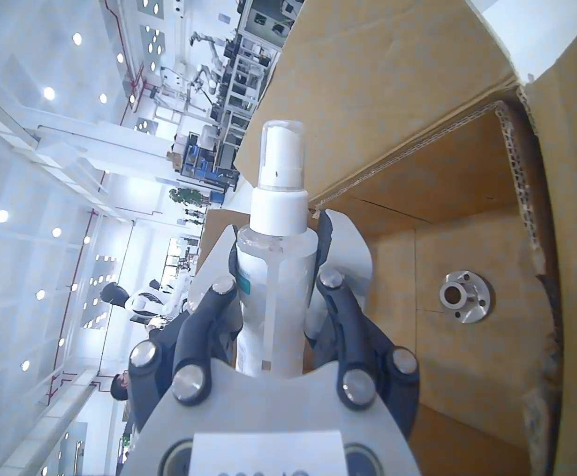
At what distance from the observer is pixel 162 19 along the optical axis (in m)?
4.724

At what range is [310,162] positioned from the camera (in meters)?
0.234

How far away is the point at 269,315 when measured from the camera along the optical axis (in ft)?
0.345

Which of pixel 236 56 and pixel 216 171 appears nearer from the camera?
pixel 236 56

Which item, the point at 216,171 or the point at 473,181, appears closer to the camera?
the point at 473,181

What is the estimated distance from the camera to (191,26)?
468.6 centimetres

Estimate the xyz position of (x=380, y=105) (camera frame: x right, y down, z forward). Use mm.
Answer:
(62, -90, 150)

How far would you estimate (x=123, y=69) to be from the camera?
5421 mm

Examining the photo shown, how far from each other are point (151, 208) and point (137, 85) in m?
3.432

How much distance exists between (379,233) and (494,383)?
0.216 metres

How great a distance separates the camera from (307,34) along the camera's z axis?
0.487 ft

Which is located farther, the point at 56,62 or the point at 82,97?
the point at 82,97

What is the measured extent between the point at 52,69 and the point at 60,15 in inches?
41.58

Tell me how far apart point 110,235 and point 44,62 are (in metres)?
4.546

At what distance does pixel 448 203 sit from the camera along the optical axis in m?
0.226

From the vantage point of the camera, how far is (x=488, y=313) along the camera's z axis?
22.1 cm

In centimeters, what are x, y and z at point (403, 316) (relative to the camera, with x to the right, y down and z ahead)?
(15.7, 10.9, 31.4)

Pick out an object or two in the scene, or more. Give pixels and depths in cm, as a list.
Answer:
- spray bottle (273, 283): 10.0 cm
- small round metal flange (463, 296): 23.9 cm
- box walls (409, 85): 13.0 cm
